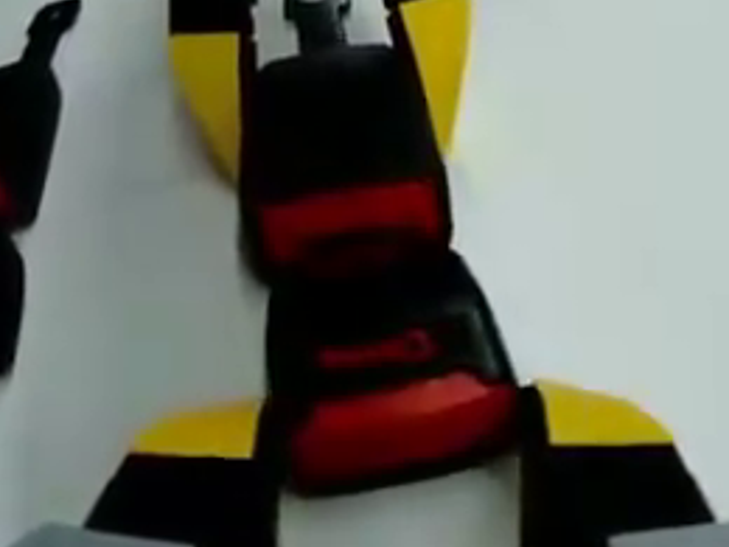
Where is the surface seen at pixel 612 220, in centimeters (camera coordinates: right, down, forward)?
(7.1, -1.3, 15.8)

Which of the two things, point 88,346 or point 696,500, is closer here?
point 696,500

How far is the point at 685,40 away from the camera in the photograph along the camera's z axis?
0.653 feet

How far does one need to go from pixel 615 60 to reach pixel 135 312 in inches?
7.31

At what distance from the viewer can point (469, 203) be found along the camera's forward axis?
167 mm

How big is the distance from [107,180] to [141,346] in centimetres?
6.7

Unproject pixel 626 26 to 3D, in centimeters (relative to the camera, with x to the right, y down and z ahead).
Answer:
(10.8, -9.6, 20.7)

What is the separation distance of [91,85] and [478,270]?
0.567 ft

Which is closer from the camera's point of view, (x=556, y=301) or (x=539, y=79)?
(x=556, y=301)

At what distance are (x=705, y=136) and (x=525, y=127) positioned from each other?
64 millimetres

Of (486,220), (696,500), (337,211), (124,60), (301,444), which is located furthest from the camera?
(124,60)

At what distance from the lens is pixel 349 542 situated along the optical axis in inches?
4.76

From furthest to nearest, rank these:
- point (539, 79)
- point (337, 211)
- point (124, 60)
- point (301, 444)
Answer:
point (124, 60)
point (539, 79)
point (337, 211)
point (301, 444)

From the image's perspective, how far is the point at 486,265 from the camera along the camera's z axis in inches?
6.13

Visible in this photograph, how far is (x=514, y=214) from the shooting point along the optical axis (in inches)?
6.44

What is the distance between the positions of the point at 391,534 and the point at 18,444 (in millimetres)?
98

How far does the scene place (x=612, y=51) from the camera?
0.653 ft

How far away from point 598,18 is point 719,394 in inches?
6.31

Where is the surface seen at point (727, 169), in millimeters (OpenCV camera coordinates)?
(117, -28, 163)

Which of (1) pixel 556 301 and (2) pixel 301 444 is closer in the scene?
(2) pixel 301 444

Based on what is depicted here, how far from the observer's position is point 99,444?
13.6 cm

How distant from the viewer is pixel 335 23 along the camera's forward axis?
0.212 metres

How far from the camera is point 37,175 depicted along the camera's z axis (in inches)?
6.96
